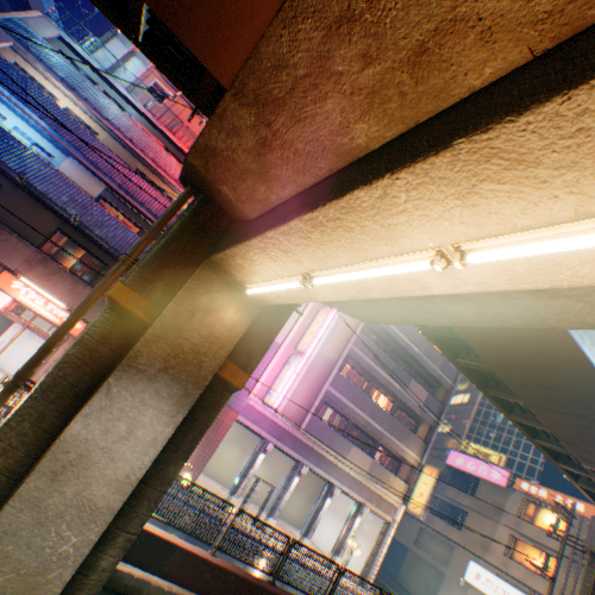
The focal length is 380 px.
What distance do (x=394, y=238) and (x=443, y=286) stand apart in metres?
0.74

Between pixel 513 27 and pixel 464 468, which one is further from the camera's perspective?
pixel 464 468

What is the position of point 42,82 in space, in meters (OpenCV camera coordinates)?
(-14.45, -12.18, 21.45)

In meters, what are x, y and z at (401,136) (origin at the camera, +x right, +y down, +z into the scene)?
(0.94, -1.46, 3.38)

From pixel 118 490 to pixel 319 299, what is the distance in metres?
4.75

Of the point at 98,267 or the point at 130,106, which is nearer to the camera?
the point at 98,267

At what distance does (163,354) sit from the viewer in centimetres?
706

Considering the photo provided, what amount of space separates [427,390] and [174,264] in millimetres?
27974

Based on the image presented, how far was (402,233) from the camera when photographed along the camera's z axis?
138 inches

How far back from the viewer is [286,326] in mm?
23309

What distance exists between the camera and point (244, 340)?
8.17 meters

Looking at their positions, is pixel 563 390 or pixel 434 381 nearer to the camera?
pixel 563 390

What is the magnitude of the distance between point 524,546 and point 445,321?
110 feet

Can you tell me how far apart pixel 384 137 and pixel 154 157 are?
75.8 ft

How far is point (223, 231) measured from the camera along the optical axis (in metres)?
8.03

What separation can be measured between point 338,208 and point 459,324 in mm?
2942

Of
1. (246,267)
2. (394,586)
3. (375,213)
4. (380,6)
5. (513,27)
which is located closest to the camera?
(513,27)

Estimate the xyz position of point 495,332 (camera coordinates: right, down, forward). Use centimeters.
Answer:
(355, 62, 678)

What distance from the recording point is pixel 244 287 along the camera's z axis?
304 inches

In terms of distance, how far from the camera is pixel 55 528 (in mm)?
6187

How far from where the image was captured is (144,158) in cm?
2274

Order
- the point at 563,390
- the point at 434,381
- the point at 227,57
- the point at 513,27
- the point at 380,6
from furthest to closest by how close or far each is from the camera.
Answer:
the point at 434,381 → the point at 563,390 → the point at 227,57 → the point at 380,6 → the point at 513,27

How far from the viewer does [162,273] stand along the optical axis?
7.42 meters
